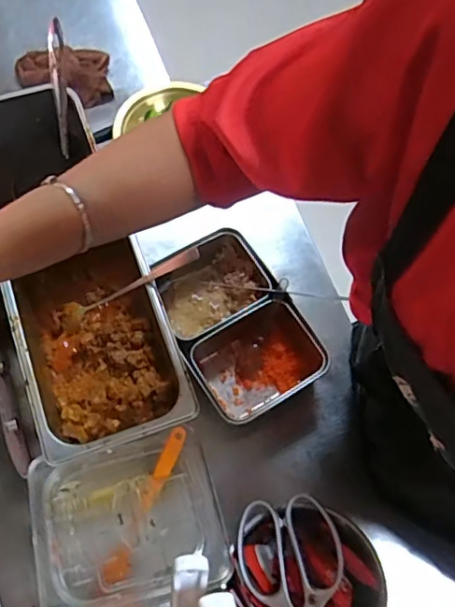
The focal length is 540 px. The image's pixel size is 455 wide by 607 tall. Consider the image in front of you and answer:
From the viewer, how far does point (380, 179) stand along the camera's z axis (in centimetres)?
35.1

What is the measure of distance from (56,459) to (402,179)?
0.405 m

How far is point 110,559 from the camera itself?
1.574ft

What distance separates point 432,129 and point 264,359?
41.1 centimetres

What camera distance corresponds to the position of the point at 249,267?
685 mm

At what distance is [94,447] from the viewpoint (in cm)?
52.5

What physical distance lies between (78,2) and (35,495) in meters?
0.832

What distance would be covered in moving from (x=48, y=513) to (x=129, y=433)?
4.16 inches

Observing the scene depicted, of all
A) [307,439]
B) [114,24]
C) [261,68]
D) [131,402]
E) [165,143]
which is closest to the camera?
[261,68]

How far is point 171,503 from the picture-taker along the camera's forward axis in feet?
1.678

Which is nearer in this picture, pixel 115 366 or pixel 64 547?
pixel 64 547

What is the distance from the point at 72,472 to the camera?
52.0 centimetres

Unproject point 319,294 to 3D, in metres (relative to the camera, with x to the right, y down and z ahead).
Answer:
(0.122, -0.012, 0.727)

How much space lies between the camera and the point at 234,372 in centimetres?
65.9

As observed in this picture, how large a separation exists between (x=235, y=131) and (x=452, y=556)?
0.474 meters

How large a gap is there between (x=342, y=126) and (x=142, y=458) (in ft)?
1.187

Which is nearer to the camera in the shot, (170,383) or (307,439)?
(170,383)

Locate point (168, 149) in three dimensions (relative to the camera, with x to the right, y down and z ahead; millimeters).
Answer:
(-44, -115, 409)

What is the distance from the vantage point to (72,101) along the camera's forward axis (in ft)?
2.186

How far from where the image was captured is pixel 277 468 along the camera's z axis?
0.615 m

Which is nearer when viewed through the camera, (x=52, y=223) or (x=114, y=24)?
(x=52, y=223)

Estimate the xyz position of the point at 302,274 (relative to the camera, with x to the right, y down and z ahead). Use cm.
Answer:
(9.9, -3.8, 72.6)

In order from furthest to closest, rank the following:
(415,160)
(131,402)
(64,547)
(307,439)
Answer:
(307,439)
(131,402)
(64,547)
(415,160)
